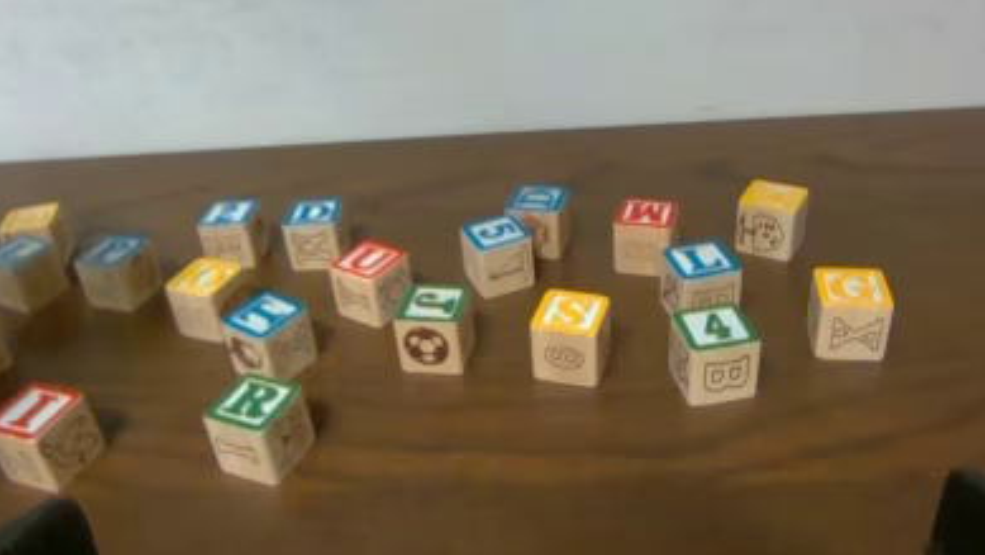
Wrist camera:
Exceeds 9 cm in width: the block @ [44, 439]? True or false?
False.
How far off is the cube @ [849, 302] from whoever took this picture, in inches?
14.0 in.
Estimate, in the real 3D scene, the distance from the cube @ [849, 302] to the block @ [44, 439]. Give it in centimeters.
34.0 cm.
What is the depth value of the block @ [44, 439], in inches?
12.9 in.
